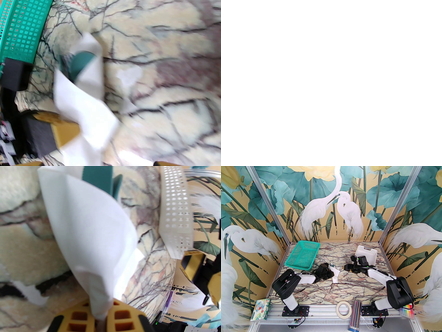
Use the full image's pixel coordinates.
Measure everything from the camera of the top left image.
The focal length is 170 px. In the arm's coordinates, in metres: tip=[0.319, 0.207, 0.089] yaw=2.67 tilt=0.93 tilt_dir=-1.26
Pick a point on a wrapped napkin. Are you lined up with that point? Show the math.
Wrapped napkin: at (86, 102)
Where the gripper would land if lowered vertically: (162, 132)
Error right in the picture ~ -0.084 m
Error up in the picture ~ 0.032 m
Picture right, in the arm's axes = (cos(yaw), sin(yaw)) = (cos(2.67), sin(2.67)) = (-0.891, 0.454)
Picture up, in the arm's axes = (-sin(yaw), cos(yaw)) = (-0.454, -0.891)
Move = error right * picture right + error up * picture up = -0.084 * (-0.891, 0.454) + 0.032 * (-0.454, -0.891) = (0.060, -0.067) m
Goal = tip + move = (0.319, 0.207) + (0.060, -0.067) = (0.379, 0.140) m
Distance to move = sqrt(0.060**2 + (-0.067)**2) = 0.090 m
Lined up (within 0.02 m)? 0.090 >= 0.02, so no
